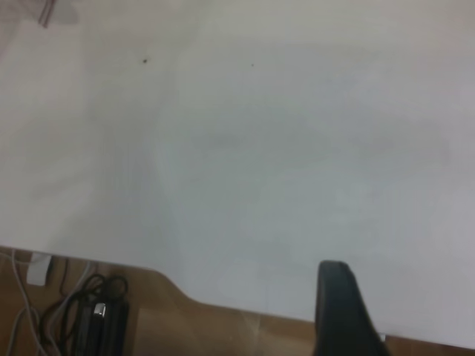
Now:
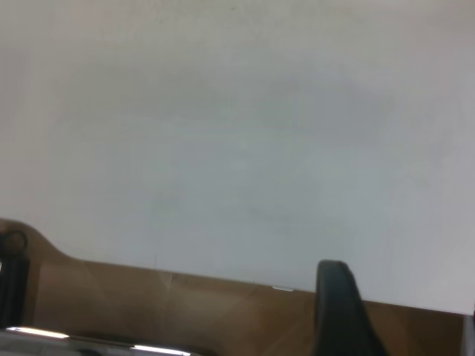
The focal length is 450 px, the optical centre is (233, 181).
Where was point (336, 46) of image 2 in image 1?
[427, 108]
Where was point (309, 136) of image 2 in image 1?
[406, 192]
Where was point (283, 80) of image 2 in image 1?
[378, 141]
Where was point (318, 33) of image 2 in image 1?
[408, 96]
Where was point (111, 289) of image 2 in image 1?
[202, 335]
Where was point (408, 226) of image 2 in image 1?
out of view
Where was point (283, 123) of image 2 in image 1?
[379, 180]
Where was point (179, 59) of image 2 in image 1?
[282, 127]
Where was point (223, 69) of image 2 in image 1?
[321, 133]
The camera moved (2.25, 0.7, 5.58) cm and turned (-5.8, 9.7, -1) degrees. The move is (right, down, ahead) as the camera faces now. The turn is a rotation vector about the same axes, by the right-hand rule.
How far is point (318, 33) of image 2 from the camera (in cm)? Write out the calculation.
Match in image 1: (408, 96)
Lens distortion: small
With the camera's turn undone = (408, 96) rotated by (5.8, -9.7, 1) degrees = (330, 56)
Shift in y = 56 − 33 = 23 px
Pixels from centre = 56 − 181 = -125 px
Depth = (focal length × move down − pixels from centre × move ahead) ÷ shift = (450 × 0.7 − (-125) × 5.58) ÷ 23 = (315 − (-697.5)) ÷ 23 = 1012.5 ÷ 23 = 44.0 cm
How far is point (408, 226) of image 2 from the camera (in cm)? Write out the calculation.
Match in image 1: out of view, so can't triangulate
Estimated depth ≈ 40.6 cm
